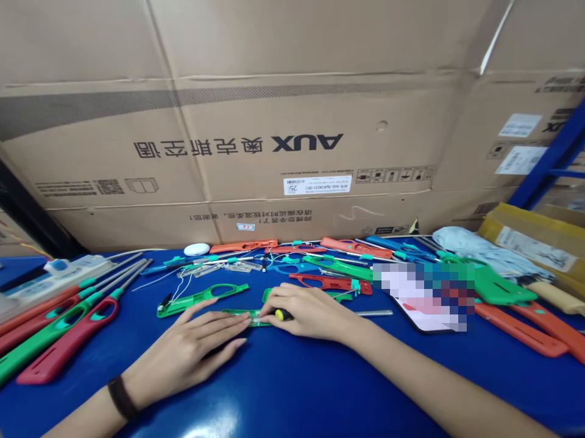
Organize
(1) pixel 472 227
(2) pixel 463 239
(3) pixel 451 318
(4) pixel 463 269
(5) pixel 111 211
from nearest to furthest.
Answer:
1. (3) pixel 451 318
2. (4) pixel 463 269
3. (5) pixel 111 211
4. (2) pixel 463 239
5. (1) pixel 472 227

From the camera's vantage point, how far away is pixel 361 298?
1.136 feet

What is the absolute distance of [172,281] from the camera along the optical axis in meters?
0.38

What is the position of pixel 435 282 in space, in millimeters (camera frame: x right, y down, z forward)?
(268, 159, 390)

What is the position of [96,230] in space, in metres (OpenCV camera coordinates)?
(-0.479, 0.036, 0.445)

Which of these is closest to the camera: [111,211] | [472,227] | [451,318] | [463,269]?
[451,318]

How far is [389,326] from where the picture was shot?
307 mm

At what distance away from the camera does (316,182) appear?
42.1cm

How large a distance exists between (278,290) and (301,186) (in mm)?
271

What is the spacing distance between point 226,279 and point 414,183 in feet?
1.58

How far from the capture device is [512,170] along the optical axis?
48.4cm

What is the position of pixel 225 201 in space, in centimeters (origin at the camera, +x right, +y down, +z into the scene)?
(-15.2, -5.2, 43.0)

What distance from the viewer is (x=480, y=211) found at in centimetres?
56.1

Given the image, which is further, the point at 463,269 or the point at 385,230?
the point at 385,230

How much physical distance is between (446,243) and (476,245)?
0.05m

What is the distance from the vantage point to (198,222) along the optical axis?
0.45 meters

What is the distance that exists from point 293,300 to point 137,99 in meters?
0.48

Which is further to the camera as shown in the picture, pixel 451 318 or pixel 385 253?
pixel 385 253

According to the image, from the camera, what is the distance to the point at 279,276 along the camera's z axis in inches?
15.70

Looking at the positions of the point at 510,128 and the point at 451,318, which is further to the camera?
the point at 510,128

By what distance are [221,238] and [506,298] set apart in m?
0.55

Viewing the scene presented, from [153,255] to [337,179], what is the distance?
50.1 cm

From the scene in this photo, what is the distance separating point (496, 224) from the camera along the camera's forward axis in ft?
1.55
